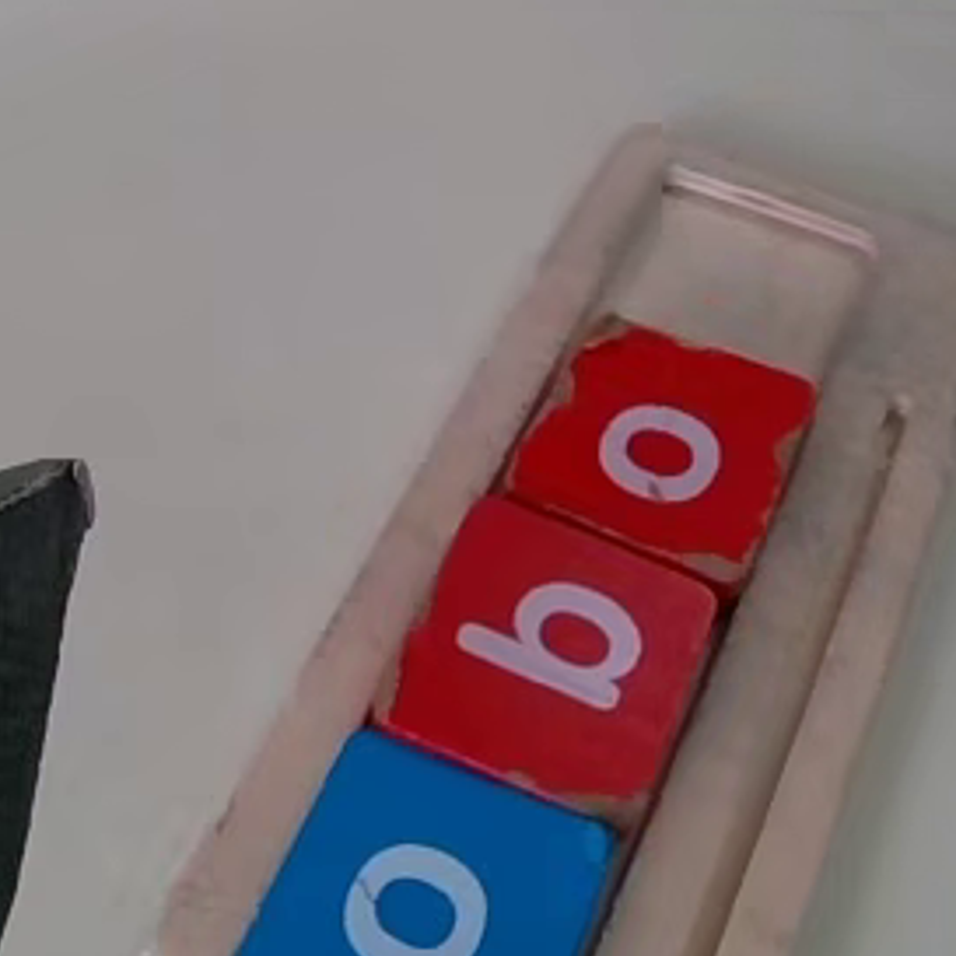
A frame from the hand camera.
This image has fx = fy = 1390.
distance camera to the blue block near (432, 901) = 14.3 cm
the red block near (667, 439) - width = 3.1 cm
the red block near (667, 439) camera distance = 17.2 cm
